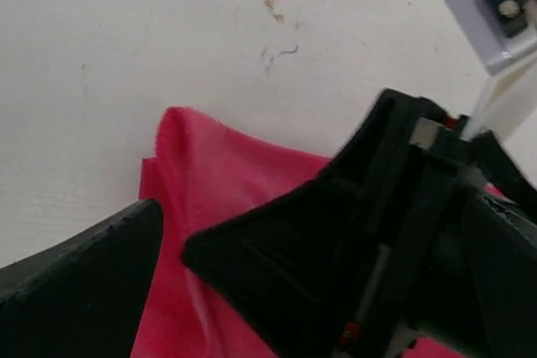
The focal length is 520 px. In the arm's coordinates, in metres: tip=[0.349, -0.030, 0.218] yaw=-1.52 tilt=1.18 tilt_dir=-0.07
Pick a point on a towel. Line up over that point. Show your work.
Towel: at (180, 349)
Going straight down, the gripper lands at: (235, 253)
Offset right in the image ≈ -0.030 m
Offset up in the image ≈ -0.056 m
Image right, in the arm's axes = (cos(yaw), sin(yaw)) = (cos(-1.52), sin(-1.52)) = (0.051, -0.999)
Image up, in the arm's axes = (-sin(yaw), cos(yaw)) = (0.999, 0.051)
Move = offset right × image right + offset up × image up = -0.030 × (0.051, -0.999) + (-0.056) × (0.999, 0.051) = (-0.057, 0.027) m
Target = tip + move = (0.349, -0.030) + (-0.057, 0.027) = (0.292, -0.003) m
Length of the move = √((-0.057)² + 0.027²) = 0.063 m
Lined up to begin with (within 0.02 m)? 0.063 ≥ 0.02, so no
